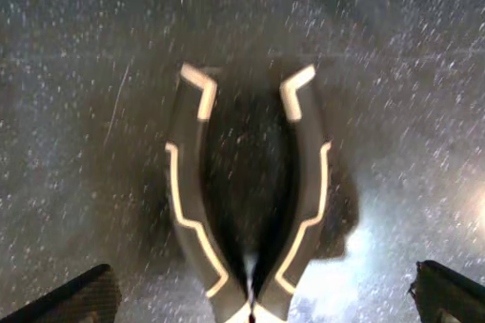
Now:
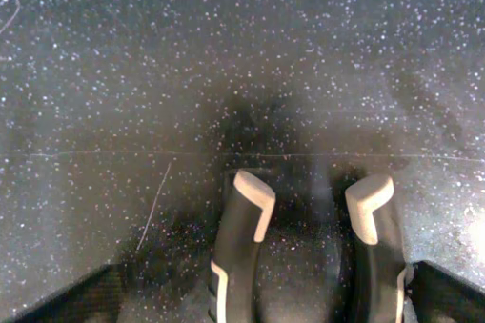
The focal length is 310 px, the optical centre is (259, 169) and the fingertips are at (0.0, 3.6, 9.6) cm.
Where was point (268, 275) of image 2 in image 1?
[218, 165]
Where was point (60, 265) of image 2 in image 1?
[37, 159]
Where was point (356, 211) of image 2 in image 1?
[284, 93]
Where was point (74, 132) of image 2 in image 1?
[41, 38]
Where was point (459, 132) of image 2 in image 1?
[377, 34]
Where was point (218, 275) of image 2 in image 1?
[170, 151]
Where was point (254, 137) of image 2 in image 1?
[201, 40]
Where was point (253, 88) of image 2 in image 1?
out of view
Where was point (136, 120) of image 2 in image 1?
[96, 26]
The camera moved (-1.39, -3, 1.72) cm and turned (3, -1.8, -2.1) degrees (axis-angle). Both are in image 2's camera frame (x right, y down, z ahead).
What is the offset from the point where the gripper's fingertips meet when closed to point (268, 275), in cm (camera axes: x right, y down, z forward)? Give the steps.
In image 1: (218, 165)
Lens distortion: small
Corrected for the turn = (218, 165) rotated by (-3, 1.8, 2.1) degrees = (228, 180)
Shift in y = 180 − 275 = -95 px
Pixels from centre = 180 − 169 = 11 px
Depth = (focal length × move down − pixels from centre × move ahead) ÷ shift = (310 × (-3) − 11 × 1.72) ÷ (-95) = (-930 − 18.92) ÷ (-95) = -948.92 ÷ (-95) = 10.0 cm
Right of the camera = (x − centre x) × depth ÷ focal length = (268 − 259) × 10.0 ÷ 310 = 0.3 cm
Down from the camera = (y − centre y) × depth ÷ focal length = (275 − 169) × 10.0 ÷ 310 = 3.4 cm
From the fingertips = (right, down, depth) − fingertips = (0.3, 3.4, 10.0) − (0.0, 3.6, 9.6) = (0.3, -0.2, 0.4) cm
Between the fingers? yes
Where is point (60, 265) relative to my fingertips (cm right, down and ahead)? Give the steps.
In image 1: (37, 159)
Lens distortion: small
Corrected for the turn = (37, 159) rotated by (-3, 1.8, 2.1) degrees = (52, 168)
Shift in y = 168 − 265 = -97 px
Pixels from centre = 168 − 169 = -1 px
Depth = (focal length × move down − pixels from centre × move ahead) ÷ shift = (310 × (-3) − (-1) × 1.72) ÷ (-97) = (-930 − (-1.72)) ÷ (-97) = -928.28 ÷ (-97) = 9.6 cm
Right of the camera = (x − centre x) × depth ÷ focal length = (60 − 259) × 9.6 ÷ 310 = -6.2 cm
Down from the camera = (y − centre y) × depth ÷ focal length = (265 − 169) × 9.6 ÷ 310 = 3.0 cm
From the fingertips = (right, down, depth) − fingertips = (-6.2, 3.0, 9.6) − (0.0, 3.6, 9.6) = (-6.2, -0.6, 0.0) cm
Between the fingers? no
